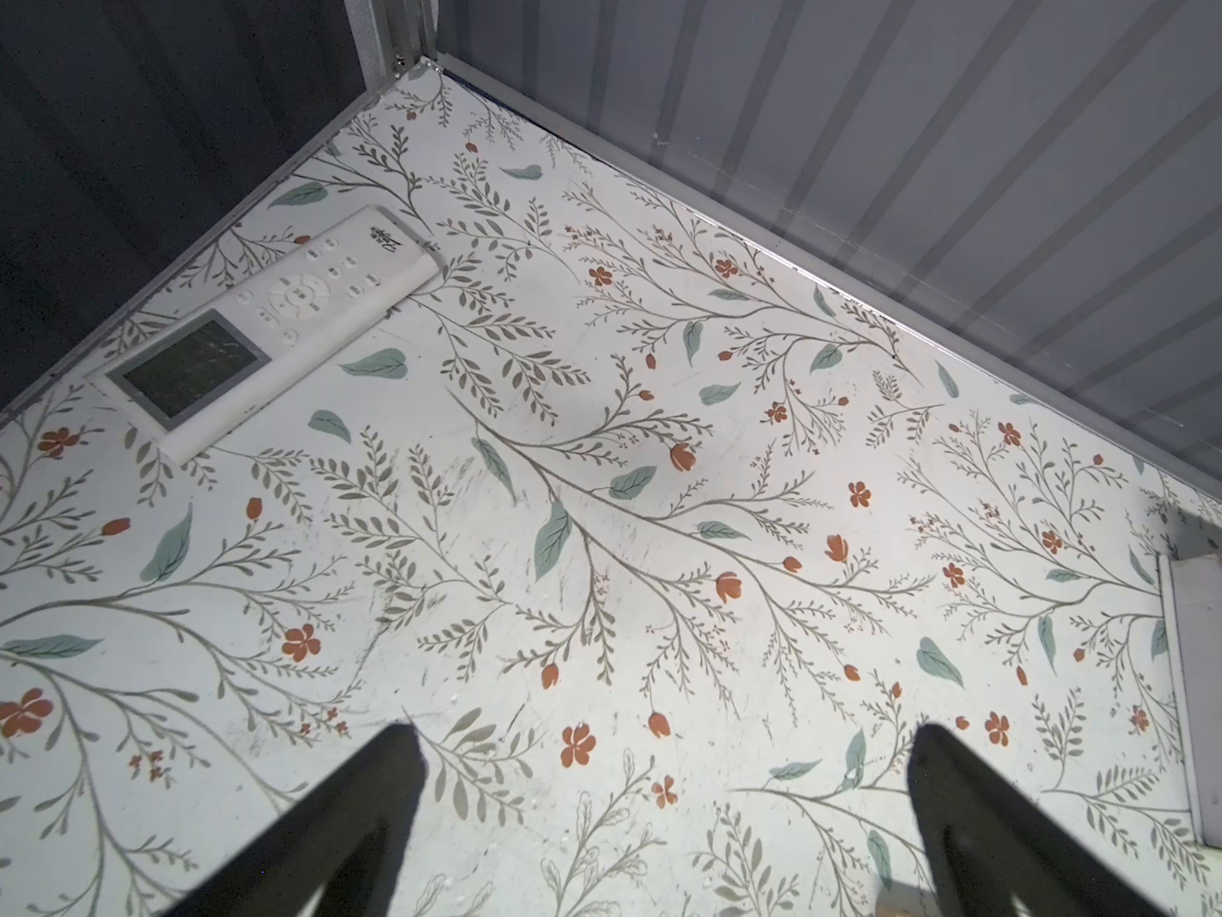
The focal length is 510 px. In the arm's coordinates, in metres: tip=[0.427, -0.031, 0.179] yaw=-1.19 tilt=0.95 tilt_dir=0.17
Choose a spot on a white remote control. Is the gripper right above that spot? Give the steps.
White remote control: at (237, 351)
Going straight down, the gripper lands at: (566, 735)
Offset right in the picture ≈ -0.170 m
Offset up in the picture ≈ 0.154 m
Picture right, in the arm's axes = (cos(yaw), sin(yaw)) = (cos(-1.19), sin(-1.19)) = (0.372, -0.928)
Picture up, in the arm's axes = (-sin(yaw), cos(yaw)) = (0.928, 0.372)
Move = offset right × picture right + offset up × picture up = -0.170 × (0.372, -0.928) + 0.154 × (0.928, 0.372) = (0.080, 0.215) m
Goal = tip + move = (0.427, -0.031) + (0.080, 0.215) = (0.507, 0.184) m
Distance to move = √(0.080² + 0.215²) = 0.229 m
Lined up (within 0.02 m)? 0.229 ≥ 0.02, so no
